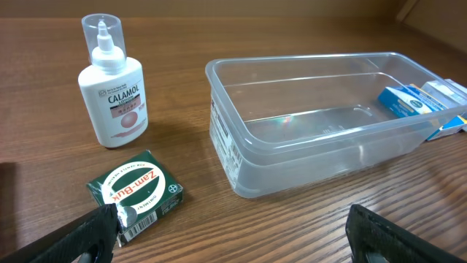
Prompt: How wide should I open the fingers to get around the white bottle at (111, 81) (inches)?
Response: It's about 2.3 inches across.

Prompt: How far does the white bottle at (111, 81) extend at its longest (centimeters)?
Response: Approximately 13.4 centimeters.

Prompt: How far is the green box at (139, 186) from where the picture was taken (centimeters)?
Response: It's roughly 21.6 centimeters from the lens.

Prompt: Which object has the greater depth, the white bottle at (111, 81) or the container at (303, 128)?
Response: The container is further away.

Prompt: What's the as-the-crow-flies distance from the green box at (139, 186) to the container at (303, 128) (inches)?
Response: Estimated: 9.4 inches.

